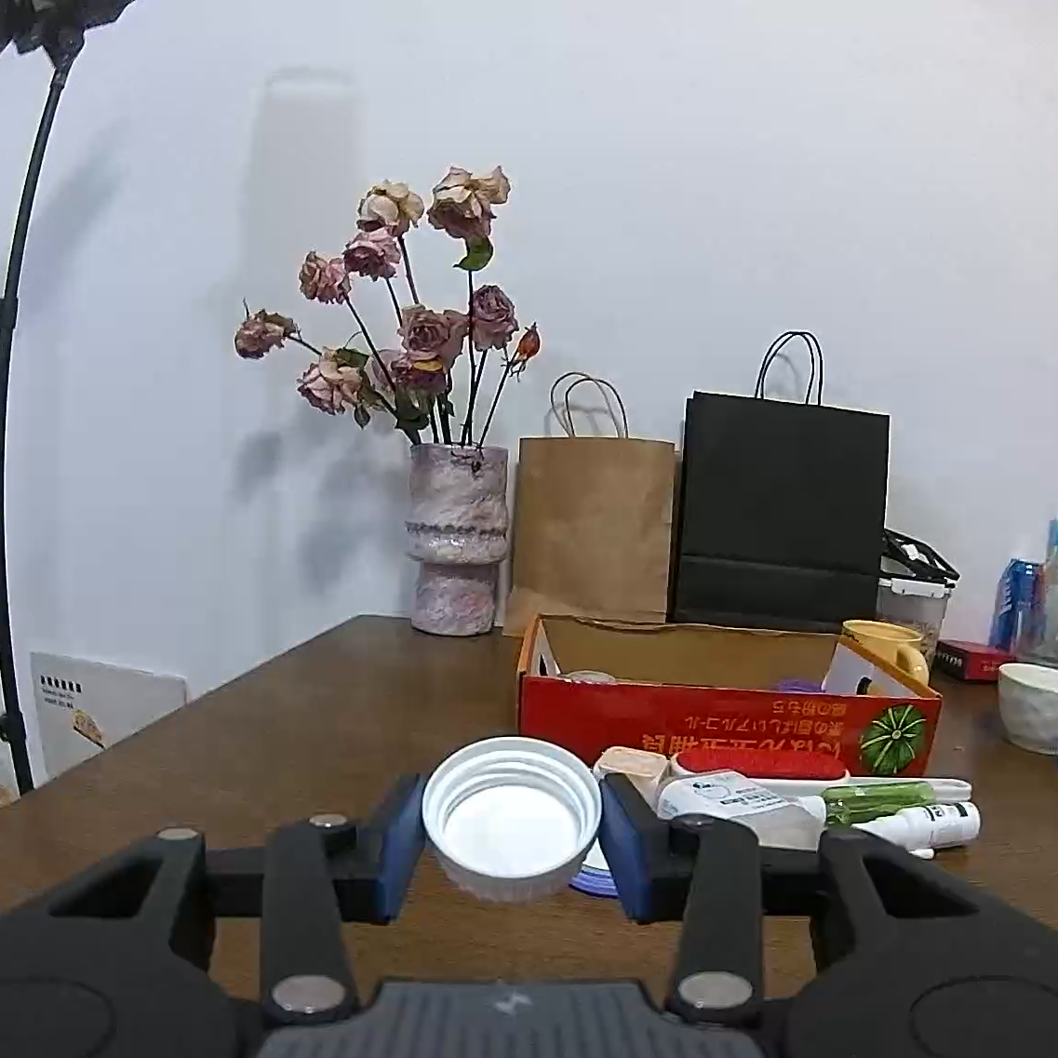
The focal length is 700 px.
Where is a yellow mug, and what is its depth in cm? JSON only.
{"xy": [892, 635], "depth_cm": 70.0}
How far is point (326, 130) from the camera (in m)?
0.87
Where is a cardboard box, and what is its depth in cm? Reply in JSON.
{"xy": [712, 711], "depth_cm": 46.8}
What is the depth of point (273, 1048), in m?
0.05
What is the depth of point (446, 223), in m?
0.60
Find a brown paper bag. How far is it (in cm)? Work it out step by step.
Position in the image: (593, 504)
Edges: (515, 502), (672, 515)
Span in pixels = √((672 - 515)² + (515 - 502)²) = 158 px
Real span ≈ 20.3 cm
Depth = focal length × real span / span in pixels = 700 × 20.3 / 158 = 89.9 cm
